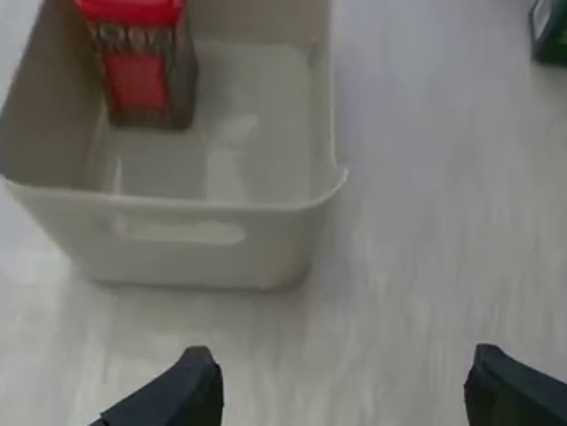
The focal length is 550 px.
**Question:** After a vertical flip (top swapped with bottom), which half of the image would the part of the red box at 134,43 be in, left or right?
**Answer:** left

**Question:** If someone looks at this photo as it is, which side, left or right, should they search for the tray at 167,251?
**Answer:** left

